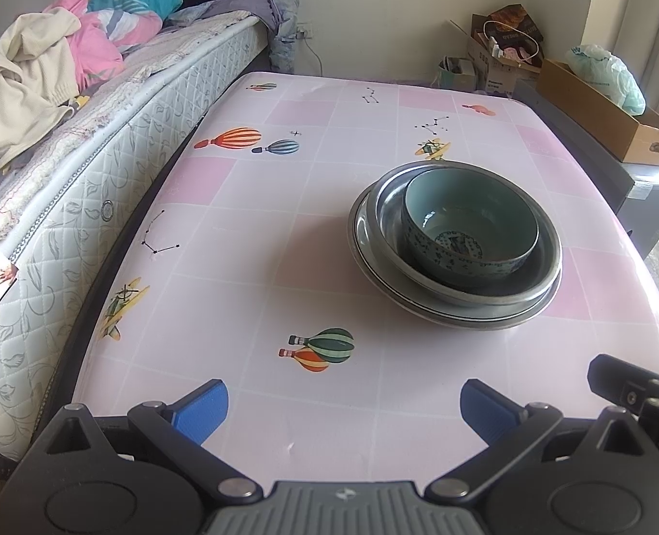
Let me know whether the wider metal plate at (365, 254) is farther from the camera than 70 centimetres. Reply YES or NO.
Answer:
NO
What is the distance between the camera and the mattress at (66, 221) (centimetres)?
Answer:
Close to 50.6 centimetres.
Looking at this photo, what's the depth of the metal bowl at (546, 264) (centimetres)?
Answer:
It's roughly 25.3 centimetres from the lens.
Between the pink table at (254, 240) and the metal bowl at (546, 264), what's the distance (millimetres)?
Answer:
~266 millimetres
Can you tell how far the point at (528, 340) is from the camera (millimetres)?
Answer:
266 millimetres.
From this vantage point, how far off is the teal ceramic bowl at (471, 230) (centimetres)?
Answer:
That's 31.2 centimetres.
